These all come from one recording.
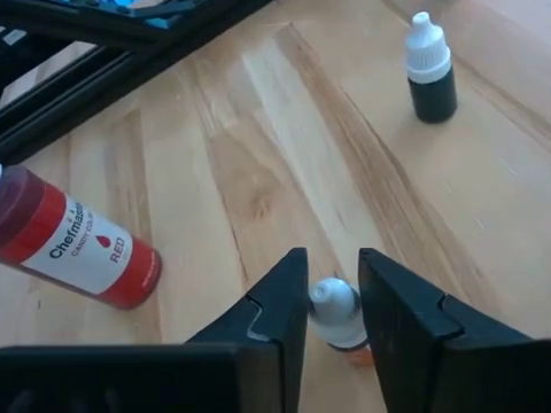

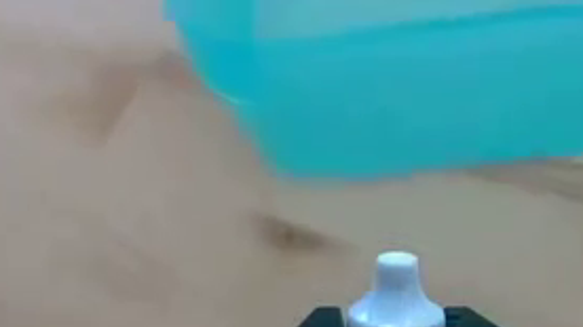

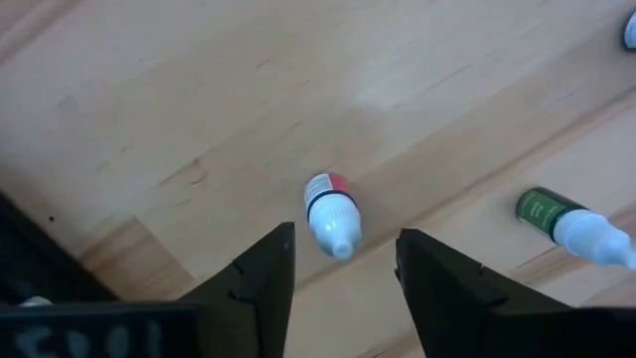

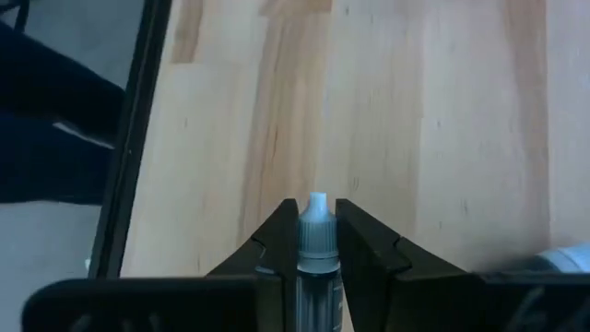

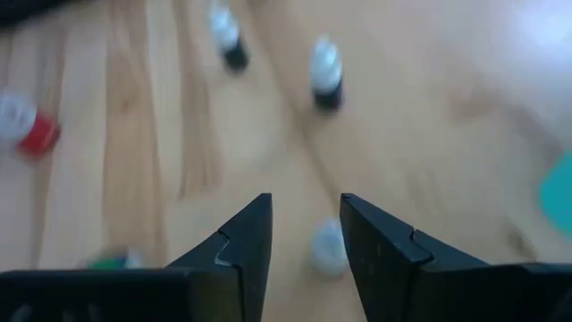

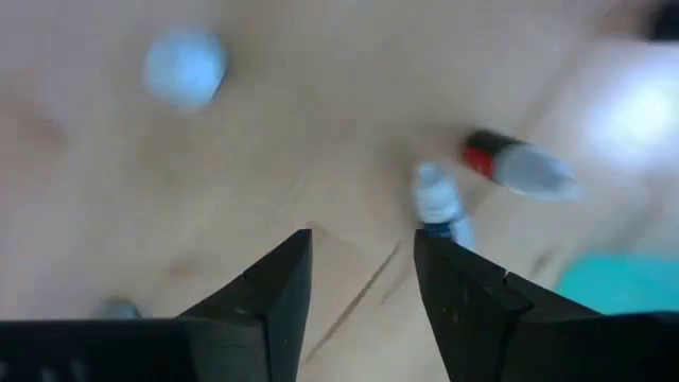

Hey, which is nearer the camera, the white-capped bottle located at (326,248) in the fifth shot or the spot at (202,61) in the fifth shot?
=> The white-capped bottle located at (326,248) in the fifth shot
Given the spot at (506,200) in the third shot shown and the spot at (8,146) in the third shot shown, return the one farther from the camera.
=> The spot at (506,200) in the third shot shown
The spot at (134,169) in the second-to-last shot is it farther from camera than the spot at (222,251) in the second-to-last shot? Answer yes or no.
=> Yes
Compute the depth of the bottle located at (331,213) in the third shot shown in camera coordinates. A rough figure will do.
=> ~10cm
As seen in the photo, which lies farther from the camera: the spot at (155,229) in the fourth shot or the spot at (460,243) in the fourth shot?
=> The spot at (155,229) in the fourth shot
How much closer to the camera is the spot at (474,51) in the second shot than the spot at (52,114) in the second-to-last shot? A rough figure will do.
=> 9cm
